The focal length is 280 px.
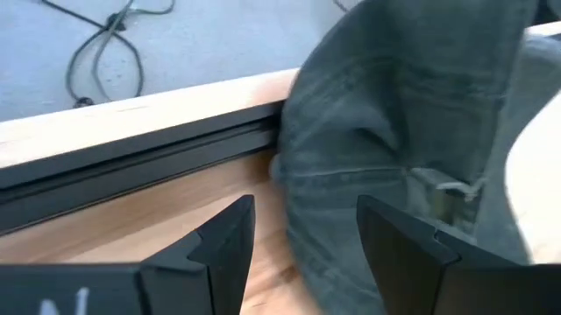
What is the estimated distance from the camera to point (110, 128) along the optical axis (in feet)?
0.362

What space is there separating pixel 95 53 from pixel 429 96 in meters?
1.049

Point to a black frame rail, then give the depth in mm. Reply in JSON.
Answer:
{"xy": [132, 157], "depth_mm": 111}

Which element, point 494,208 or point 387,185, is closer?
point 387,185

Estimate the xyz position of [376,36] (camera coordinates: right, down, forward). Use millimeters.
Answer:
(42, -56, 128)

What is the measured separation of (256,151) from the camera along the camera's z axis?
0.147m

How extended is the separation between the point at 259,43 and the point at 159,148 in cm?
114.3

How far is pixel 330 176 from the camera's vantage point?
0.142 m

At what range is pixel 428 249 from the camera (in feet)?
0.208

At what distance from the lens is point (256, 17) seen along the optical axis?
1.172 meters

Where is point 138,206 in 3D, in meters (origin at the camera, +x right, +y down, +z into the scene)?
(-0.061, 0.020, 0.121)

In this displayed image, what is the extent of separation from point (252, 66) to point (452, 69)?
1072 mm

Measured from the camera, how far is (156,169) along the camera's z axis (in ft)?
0.379

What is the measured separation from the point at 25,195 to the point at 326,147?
0.118m

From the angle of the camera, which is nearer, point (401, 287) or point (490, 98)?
point (401, 287)

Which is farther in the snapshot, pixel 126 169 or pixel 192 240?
pixel 126 169

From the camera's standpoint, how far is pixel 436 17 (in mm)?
112

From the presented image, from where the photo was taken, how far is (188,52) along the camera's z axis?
3.340 feet
